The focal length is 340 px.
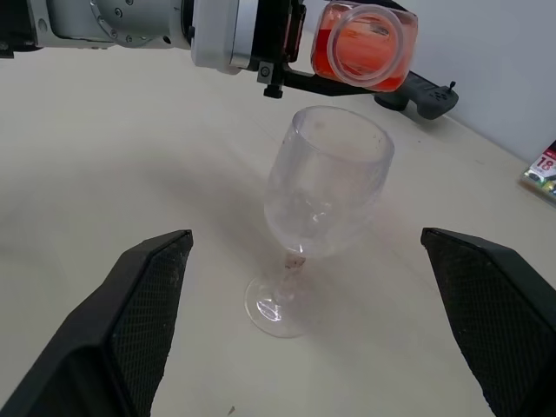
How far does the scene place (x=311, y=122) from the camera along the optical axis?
0.682ft

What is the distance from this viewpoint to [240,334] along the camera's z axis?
27.4 centimetres

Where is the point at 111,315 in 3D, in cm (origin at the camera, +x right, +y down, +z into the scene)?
(-2.9, 1.9, 6.0)

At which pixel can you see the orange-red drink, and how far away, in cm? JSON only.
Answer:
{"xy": [351, 48], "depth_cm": 20.0}

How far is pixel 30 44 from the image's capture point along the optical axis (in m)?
0.245

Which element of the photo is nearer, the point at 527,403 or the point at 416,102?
the point at 527,403

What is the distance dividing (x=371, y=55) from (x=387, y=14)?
0.022m

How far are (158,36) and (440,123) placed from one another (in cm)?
56.6

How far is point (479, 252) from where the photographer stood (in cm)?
7.8

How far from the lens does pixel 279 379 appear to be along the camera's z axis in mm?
253

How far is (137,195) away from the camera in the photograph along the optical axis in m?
0.366

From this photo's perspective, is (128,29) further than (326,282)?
No

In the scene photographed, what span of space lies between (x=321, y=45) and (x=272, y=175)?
8.4 cm

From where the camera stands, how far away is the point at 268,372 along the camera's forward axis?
256mm

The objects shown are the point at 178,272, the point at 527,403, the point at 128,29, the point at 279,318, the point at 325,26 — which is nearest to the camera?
the point at 527,403

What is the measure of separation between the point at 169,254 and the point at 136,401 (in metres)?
0.033

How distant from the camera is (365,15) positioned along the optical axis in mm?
191

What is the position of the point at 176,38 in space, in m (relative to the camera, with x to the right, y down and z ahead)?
(-0.068, -0.119, 0.239)
